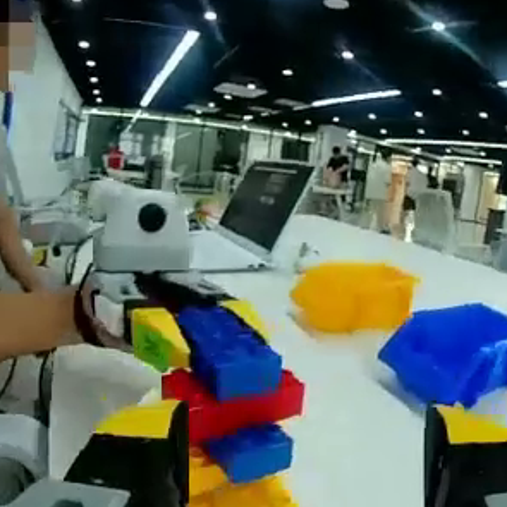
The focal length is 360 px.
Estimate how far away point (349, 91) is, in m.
5.038
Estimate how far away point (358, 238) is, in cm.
141.3
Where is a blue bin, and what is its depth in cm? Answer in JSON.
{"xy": [458, 351], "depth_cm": 44.8}
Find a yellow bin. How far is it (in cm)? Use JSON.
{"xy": [351, 293], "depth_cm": 50.4}
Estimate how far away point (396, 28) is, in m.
3.179
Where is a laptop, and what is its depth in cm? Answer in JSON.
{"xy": [265, 205], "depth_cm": 88.4}
